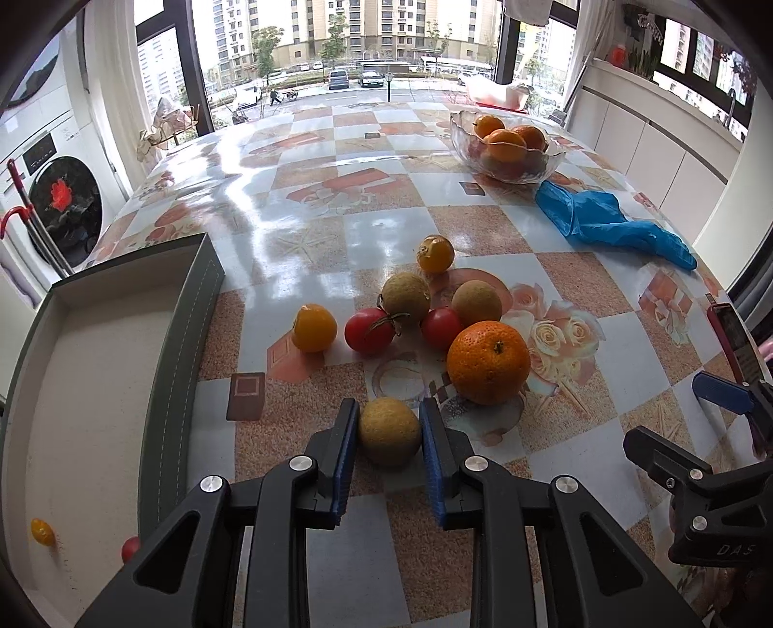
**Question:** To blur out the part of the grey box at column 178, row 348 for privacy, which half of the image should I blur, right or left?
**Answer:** left

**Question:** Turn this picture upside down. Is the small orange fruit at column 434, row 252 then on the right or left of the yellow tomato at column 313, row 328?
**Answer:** left

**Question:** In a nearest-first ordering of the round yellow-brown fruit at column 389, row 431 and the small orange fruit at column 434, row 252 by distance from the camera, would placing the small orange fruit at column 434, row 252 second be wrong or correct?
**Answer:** correct

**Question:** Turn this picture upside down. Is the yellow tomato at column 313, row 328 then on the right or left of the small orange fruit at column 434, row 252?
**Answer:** right

